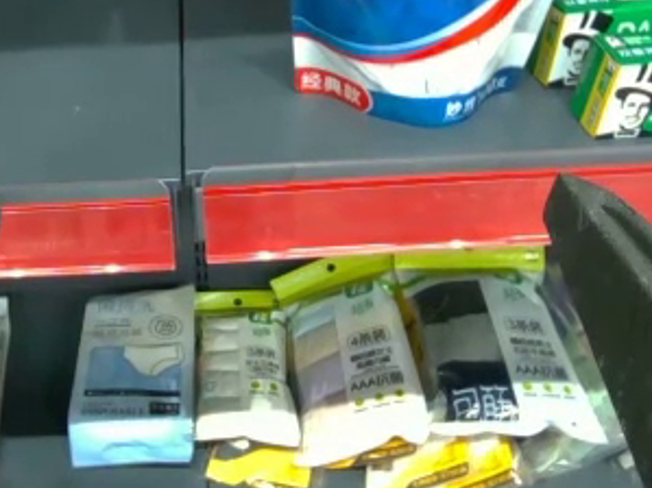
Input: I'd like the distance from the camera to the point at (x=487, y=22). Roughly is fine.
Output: Roughly 0.37 meters from the viewpoint.
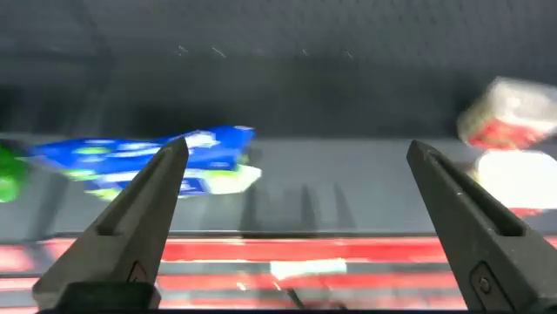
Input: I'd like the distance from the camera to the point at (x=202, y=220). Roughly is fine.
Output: Roughly 0.35 meters from the viewpoint.
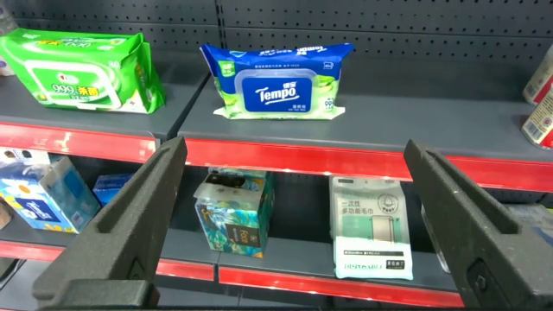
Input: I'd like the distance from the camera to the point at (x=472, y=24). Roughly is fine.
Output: Roughly 0.53 meters from the viewpoint.
